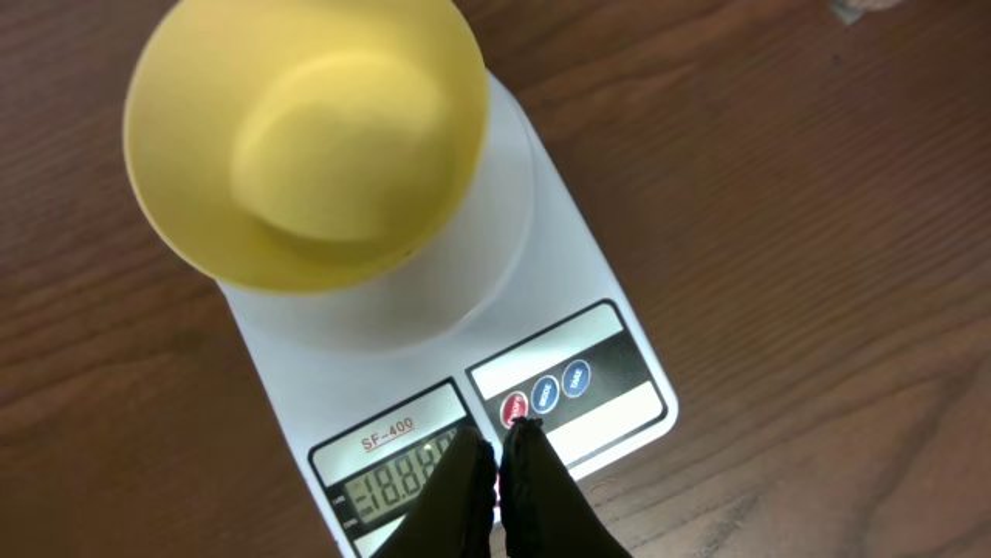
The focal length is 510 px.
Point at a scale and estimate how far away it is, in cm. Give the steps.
Position in the image: (486, 338)
Opposite edges: (276, 414), (597, 245)
Span in pixels = √((597 - 276)² + (414 - 245)²) = 363 px
Actual span ≈ 15.1 cm
Distance from the camera = focal length · actual span / span in pixels = 510 · 15.1 / 363 = 21.2 cm
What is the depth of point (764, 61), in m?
0.247
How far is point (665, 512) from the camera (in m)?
0.217
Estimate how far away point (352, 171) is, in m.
0.203
